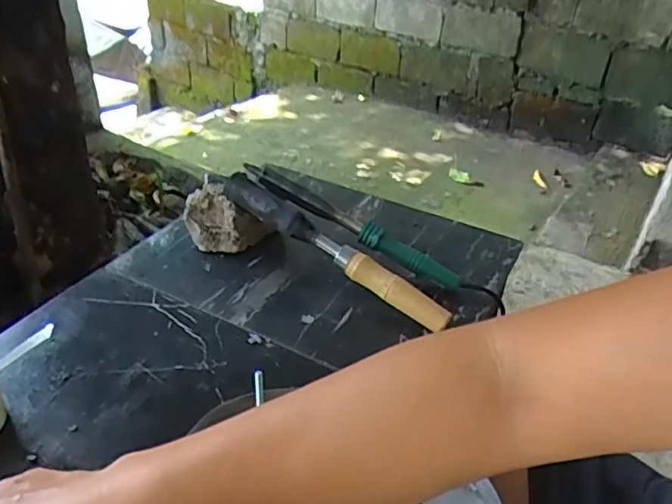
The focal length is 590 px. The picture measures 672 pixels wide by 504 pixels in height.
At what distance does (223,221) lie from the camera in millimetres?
708

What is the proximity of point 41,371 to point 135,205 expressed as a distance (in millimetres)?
1135

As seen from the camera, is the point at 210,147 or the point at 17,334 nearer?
the point at 17,334

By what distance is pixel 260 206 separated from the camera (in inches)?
26.25

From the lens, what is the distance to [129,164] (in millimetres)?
1802

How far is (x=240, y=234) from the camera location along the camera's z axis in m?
0.699

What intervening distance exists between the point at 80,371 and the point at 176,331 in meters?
0.097

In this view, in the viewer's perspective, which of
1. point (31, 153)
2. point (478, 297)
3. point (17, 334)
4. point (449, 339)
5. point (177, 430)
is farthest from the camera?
point (31, 153)

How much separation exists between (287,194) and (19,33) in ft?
2.403

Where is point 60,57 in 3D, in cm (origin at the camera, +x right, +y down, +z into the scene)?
(-56.2, -39.6, 120.0)

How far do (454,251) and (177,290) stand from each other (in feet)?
1.132

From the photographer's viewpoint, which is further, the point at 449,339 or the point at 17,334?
the point at 17,334

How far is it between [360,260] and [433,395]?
0.321 meters

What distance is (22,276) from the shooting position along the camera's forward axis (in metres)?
1.278

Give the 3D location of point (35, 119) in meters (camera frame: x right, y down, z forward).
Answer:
(-0.605, -0.266, 1.185)

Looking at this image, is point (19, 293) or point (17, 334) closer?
point (17, 334)

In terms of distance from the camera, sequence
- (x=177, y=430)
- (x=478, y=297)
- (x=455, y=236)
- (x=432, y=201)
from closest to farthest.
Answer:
(x=177, y=430), (x=478, y=297), (x=455, y=236), (x=432, y=201)

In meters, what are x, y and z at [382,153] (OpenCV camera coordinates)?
(0.215, -0.457, 2.722)

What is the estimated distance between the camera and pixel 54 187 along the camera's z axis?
128.5 centimetres

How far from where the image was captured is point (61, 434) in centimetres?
50.2

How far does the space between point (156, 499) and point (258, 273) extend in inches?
14.66

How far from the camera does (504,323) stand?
1.121 ft

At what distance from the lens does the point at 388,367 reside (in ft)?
1.142
